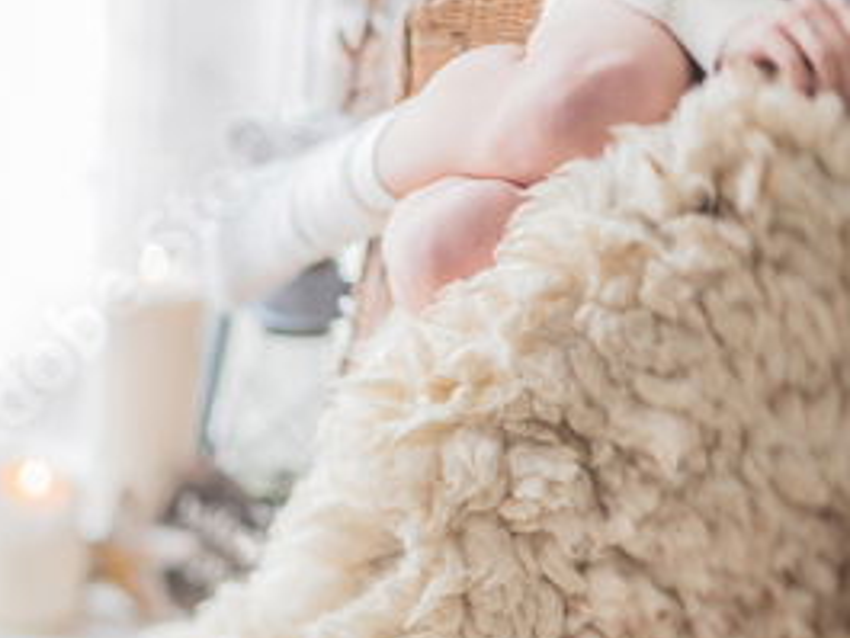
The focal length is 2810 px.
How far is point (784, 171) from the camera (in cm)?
138.0
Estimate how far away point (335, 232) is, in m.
1.580
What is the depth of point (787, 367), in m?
1.401
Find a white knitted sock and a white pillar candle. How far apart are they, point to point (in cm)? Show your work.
White knitted sock: at (303, 216), depth ≈ 161.3 cm
White pillar candle: at (149, 389), depth ≈ 233.4 cm
Gap across the image ≈ 13.3 cm
Depth gap = 233.4 − 161.3 = 72.1 cm
Distance = √(gap across the image² + depth gap²) = √(13.3² + 72.1²) = 73.3 cm
